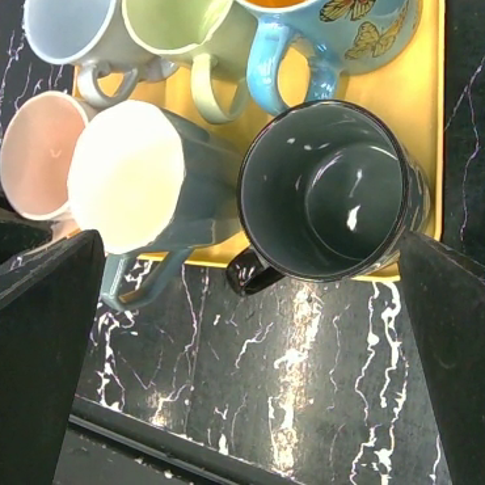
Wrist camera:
How long is a straight line from the fingertips to the yellow tray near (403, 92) in centimetres? 21
To grab the dark grey mug near (333, 190), do I steer left or right? right
